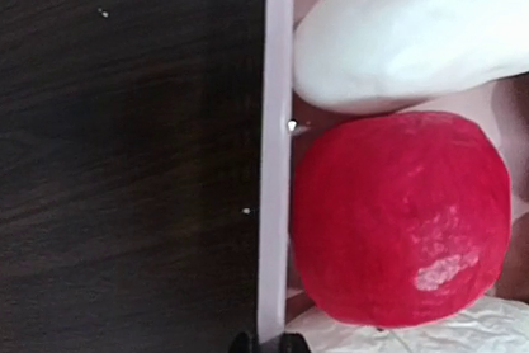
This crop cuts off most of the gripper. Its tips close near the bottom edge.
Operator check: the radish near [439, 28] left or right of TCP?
right
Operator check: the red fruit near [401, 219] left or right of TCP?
right
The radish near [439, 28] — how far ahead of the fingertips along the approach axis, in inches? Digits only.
2.3
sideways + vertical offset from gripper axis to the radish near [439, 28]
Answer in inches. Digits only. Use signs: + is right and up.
(2.0, 2.6)
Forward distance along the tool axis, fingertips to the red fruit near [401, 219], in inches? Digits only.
1.0
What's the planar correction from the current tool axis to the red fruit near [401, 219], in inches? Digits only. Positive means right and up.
(1.3, 0.8)
